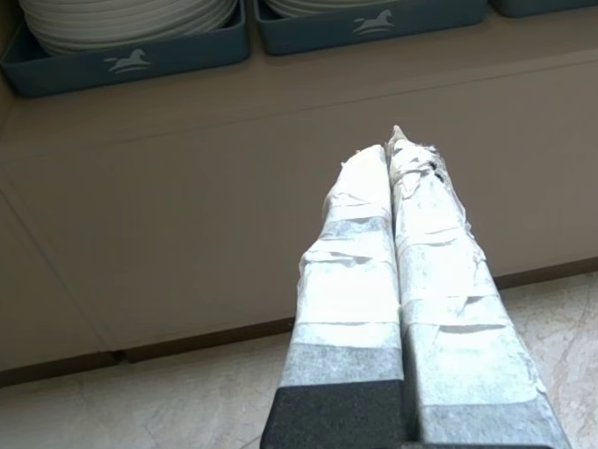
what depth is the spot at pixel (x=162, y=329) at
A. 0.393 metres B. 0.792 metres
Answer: B
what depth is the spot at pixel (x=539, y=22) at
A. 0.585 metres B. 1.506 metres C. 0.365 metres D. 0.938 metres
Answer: A
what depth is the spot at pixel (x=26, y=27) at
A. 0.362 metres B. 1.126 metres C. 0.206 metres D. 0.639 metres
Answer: D
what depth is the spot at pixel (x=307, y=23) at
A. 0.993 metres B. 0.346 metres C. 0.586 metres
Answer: C
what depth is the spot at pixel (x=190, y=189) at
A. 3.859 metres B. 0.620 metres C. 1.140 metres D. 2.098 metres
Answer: B
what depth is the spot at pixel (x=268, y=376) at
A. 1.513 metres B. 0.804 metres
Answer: B
